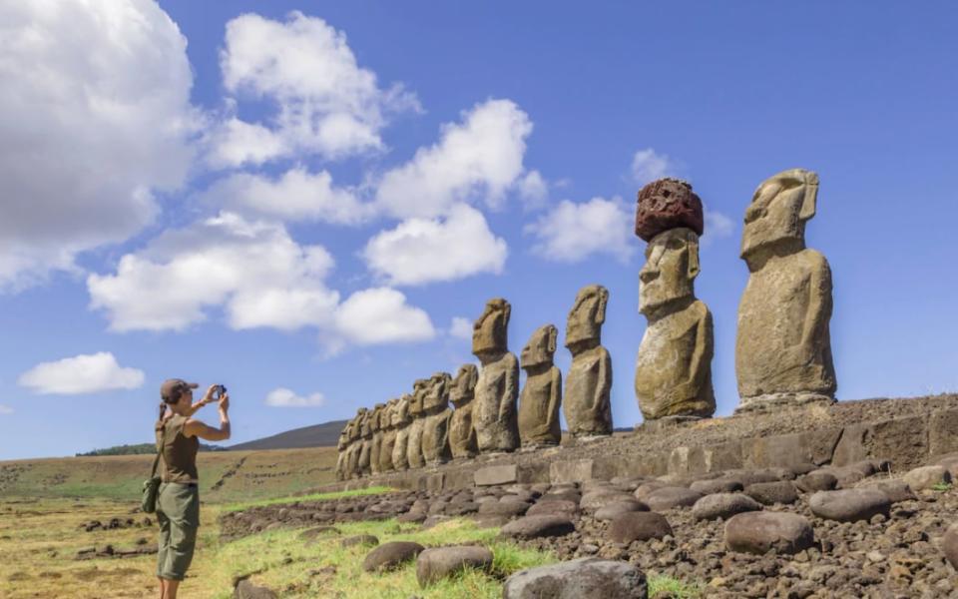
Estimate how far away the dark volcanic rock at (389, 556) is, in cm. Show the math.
Endpoints: (361, 564), (425, 548)
Actual span ≈ 40.5 cm
Span in pixels = √((425 - 361)² + (564 - 548)²) = 66 px
Focal length ≈ 880 px
Depth = focal length · actual span / span in pixels = 880 · 40.5 / 66 = 540.0 cm
